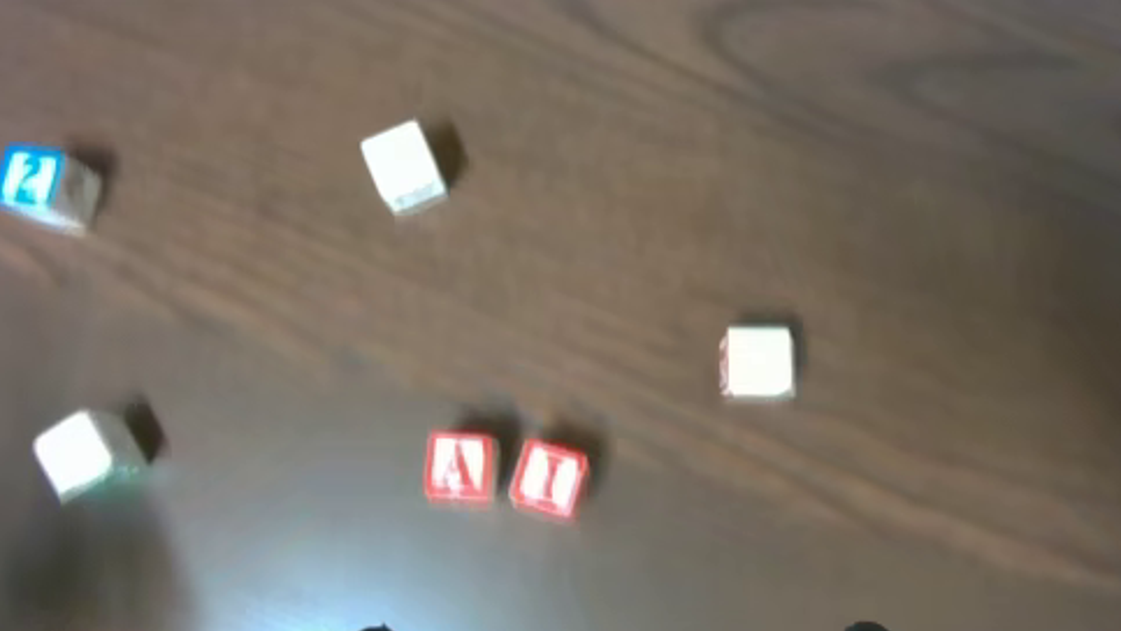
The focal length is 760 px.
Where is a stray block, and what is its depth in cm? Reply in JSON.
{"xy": [760, 356], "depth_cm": 36.4}
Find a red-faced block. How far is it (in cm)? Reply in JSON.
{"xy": [460, 453], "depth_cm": 35.8}
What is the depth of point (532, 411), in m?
0.391
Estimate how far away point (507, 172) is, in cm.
41.0
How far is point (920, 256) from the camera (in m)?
0.402
